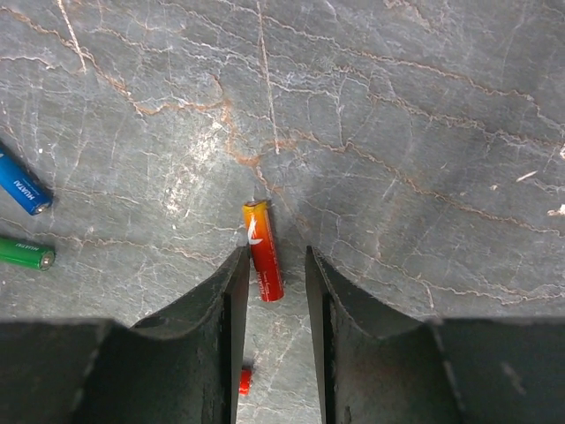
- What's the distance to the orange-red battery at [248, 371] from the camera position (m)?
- 0.162 meters, roughly.
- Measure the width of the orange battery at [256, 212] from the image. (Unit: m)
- 0.010 meters, roughly.
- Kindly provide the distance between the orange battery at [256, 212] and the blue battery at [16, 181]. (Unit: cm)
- Looks like 10.6 centimeters.
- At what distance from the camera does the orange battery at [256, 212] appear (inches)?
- The camera is 5.6 inches from the orange battery at [256, 212].
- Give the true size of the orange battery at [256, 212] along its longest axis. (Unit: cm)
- Roughly 4.4 centimeters at its longest.
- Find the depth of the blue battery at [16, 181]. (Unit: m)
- I'd estimate 0.148 meters.
